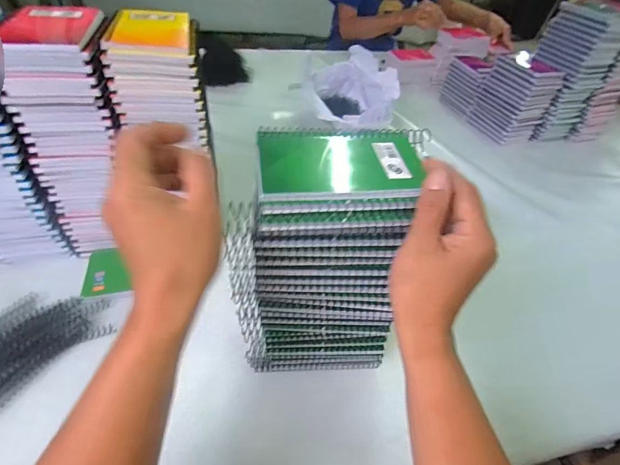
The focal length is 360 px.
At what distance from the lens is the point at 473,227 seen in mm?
240

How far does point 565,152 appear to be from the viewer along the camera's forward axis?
899mm

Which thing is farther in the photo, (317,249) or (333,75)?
(333,75)

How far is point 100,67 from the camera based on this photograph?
1.185ft

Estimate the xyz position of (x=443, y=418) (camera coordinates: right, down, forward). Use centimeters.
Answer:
(9.1, 12.7, 24.8)

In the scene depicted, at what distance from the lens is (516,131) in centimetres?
86.8

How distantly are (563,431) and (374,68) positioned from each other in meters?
0.84

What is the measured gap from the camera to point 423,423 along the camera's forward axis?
0.843 ft

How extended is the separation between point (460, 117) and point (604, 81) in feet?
1.02

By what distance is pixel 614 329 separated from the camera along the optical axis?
0.61 m

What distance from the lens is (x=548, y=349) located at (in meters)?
0.72

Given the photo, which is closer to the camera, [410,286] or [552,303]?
[410,286]

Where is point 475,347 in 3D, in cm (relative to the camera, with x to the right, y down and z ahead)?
(38.3, 26.6, 84.0)

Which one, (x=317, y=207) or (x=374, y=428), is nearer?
(x=317, y=207)

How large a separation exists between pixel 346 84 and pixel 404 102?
0.31 meters

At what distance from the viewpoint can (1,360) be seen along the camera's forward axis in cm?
39.5

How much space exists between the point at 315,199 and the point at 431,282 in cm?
9.6

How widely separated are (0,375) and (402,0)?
156.8 cm

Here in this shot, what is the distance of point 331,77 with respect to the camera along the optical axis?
0.96 meters

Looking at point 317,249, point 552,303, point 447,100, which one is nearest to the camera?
point 317,249

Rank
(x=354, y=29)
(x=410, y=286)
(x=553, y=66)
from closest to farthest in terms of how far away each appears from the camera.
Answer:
(x=410, y=286)
(x=553, y=66)
(x=354, y=29)

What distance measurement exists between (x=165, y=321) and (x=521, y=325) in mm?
783

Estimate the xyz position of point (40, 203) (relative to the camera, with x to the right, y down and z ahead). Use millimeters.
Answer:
(-323, -35, 436)
